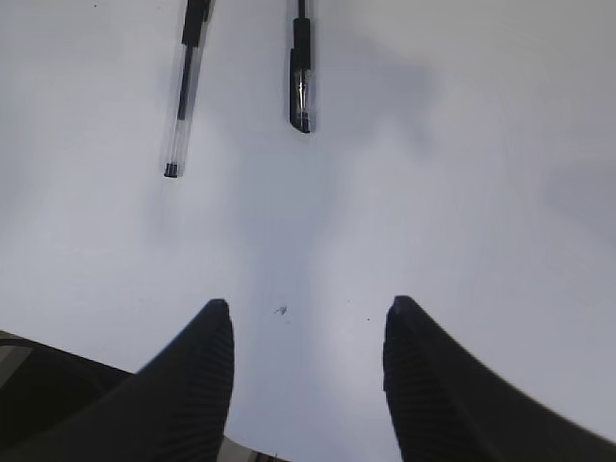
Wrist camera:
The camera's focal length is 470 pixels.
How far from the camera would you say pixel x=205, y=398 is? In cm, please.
The z-distance from the camera to pixel x=205, y=398 is 9.3 cm.
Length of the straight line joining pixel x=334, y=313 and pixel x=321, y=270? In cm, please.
The distance separating pixel x=334, y=313 and pixel x=321, y=270 is roughly 2.9 cm.
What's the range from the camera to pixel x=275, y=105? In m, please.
Along the camera's viewing axis, pixel x=275, y=105 is 0.297 m out.
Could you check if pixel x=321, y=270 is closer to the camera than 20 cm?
no
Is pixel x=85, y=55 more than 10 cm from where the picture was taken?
yes
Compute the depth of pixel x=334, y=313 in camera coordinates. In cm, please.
The estimated depth of pixel x=334, y=313 from the camera is 30.6 cm.
